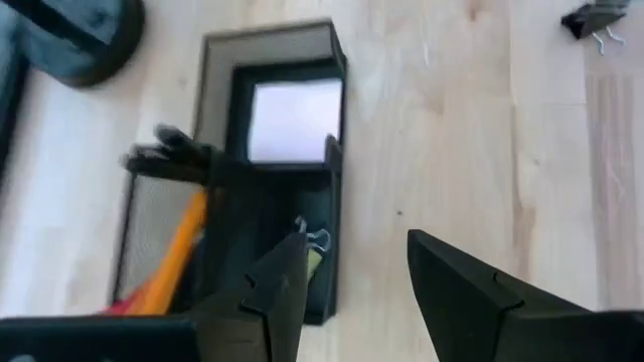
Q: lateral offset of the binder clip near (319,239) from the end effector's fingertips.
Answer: 0.015 meters left
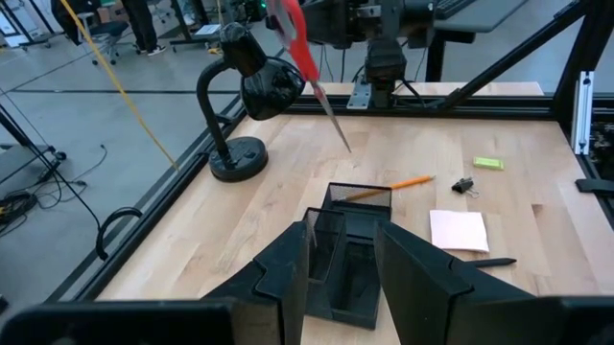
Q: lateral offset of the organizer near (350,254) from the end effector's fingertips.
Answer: 0.049 meters right
